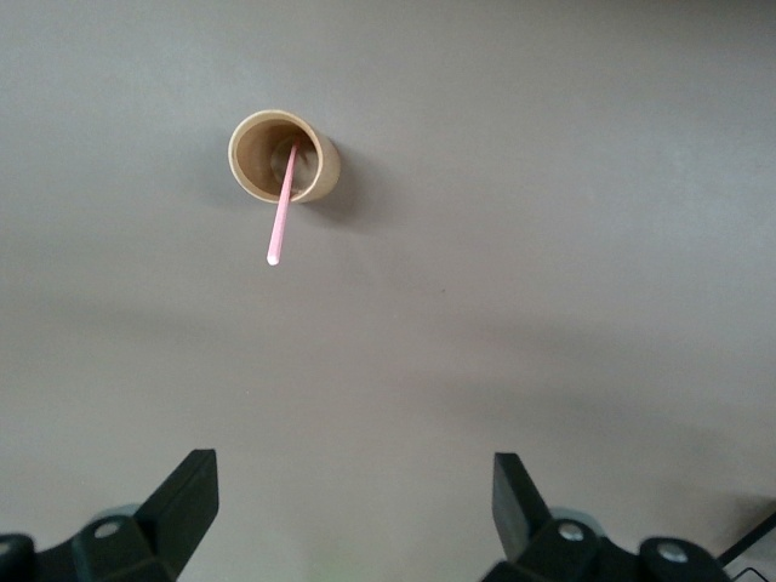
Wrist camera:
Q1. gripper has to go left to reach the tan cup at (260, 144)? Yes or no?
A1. Yes

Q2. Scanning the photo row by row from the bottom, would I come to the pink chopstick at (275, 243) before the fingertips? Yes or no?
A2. No

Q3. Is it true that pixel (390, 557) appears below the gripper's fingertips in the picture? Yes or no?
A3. Yes

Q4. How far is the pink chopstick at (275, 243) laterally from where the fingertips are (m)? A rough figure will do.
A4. Left 0.08 m

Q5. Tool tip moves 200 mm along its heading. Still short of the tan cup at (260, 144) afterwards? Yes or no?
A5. Yes

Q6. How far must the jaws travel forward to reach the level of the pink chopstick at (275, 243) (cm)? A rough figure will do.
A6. About 24 cm

